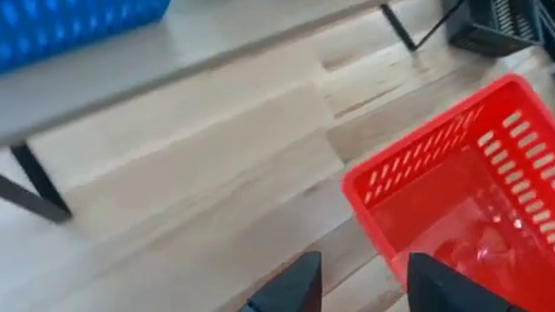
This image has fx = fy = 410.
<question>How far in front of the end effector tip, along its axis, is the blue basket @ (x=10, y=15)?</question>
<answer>5.9 cm</answer>
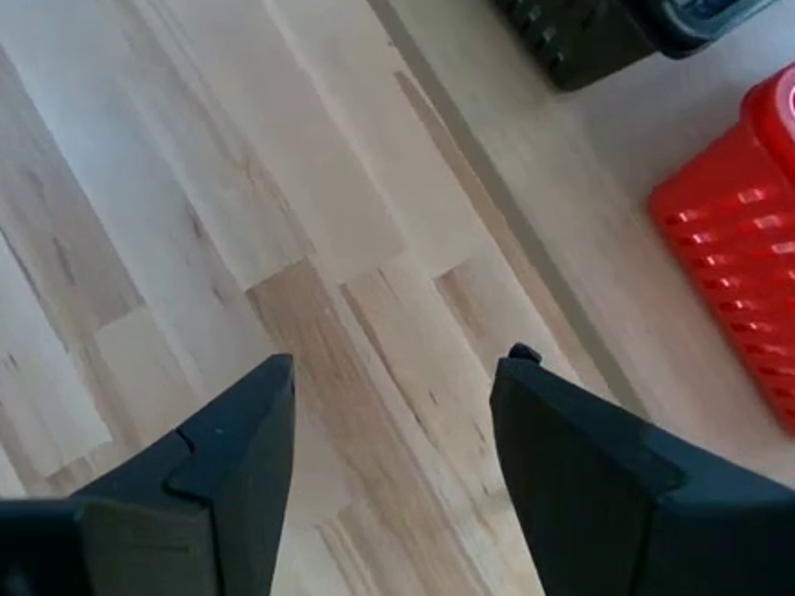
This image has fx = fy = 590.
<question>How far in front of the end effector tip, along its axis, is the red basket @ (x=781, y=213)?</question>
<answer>3.2 cm</answer>
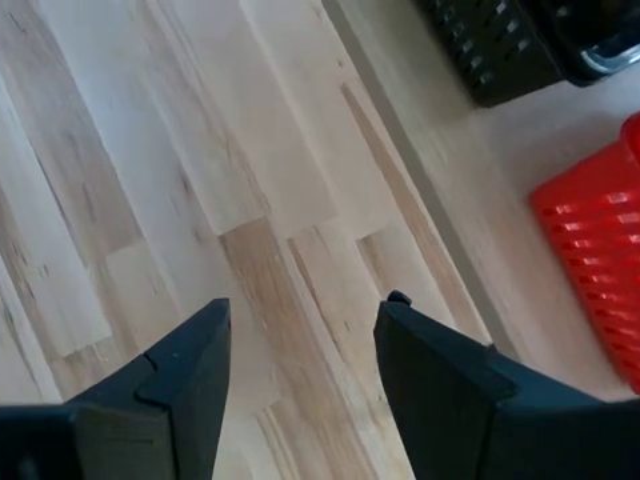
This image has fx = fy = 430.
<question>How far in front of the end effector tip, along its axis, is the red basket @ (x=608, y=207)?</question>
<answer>3.7 cm</answer>
